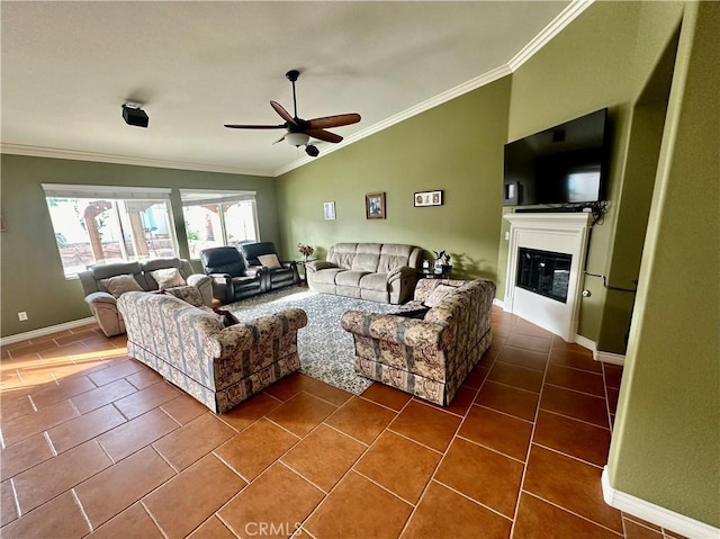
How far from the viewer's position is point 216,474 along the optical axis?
1.65 metres

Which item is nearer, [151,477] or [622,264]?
[151,477]

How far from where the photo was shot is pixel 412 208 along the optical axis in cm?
498

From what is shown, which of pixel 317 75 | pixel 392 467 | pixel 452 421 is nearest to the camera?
pixel 392 467

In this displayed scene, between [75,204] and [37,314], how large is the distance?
5.67ft

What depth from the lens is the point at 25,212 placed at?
3.92m

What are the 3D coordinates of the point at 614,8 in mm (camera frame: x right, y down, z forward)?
(2153, -2205, 2373)

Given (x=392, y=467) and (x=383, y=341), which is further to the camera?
(x=383, y=341)

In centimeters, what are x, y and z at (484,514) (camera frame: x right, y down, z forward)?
(61, 120, 138)

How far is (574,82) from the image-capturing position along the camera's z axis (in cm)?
283

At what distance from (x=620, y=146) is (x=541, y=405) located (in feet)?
7.59

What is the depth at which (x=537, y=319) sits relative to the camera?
140 inches

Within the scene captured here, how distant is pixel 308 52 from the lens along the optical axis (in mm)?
2668

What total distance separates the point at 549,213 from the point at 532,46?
6.17 ft

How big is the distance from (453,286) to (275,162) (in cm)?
526

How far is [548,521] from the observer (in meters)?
1.33

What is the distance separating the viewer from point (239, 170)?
6.50m

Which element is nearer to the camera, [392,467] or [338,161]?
[392,467]

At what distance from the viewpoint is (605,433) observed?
182 centimetres

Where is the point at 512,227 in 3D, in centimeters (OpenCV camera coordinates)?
(204, -56, 376)

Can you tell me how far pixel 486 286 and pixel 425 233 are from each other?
7.66 feet

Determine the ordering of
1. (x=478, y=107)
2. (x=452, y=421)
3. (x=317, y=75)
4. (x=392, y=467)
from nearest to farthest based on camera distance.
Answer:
1. (x=392, y=467)
2. (x=452, y=421)
3. (x=317, y=75)
4. (x=478, y=107)

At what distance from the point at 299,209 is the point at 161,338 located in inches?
192
